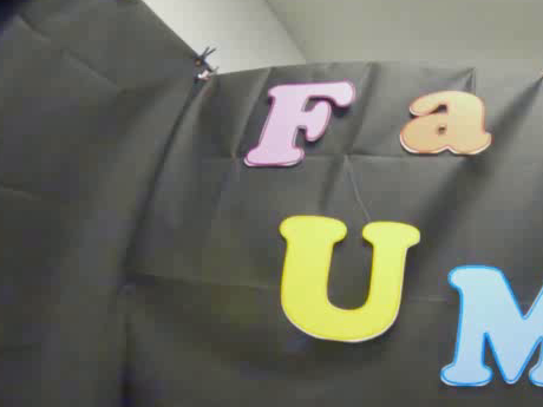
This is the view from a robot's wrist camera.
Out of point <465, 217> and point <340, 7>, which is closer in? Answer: Point <465, 217> is nearer.
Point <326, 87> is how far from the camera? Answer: Point <326, 87> sits about 1.168m away.
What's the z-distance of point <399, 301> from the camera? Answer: It's about 0.814m away.
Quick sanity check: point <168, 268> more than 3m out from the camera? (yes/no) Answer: no
